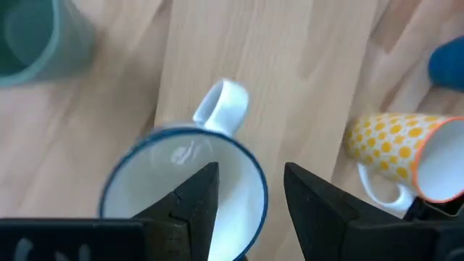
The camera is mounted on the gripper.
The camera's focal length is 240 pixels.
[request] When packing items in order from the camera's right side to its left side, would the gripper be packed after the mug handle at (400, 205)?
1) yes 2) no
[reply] 1) yes
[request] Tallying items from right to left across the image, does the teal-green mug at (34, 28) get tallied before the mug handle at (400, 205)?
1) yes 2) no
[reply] 2) no
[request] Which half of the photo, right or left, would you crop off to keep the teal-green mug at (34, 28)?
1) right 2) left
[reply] 1) right
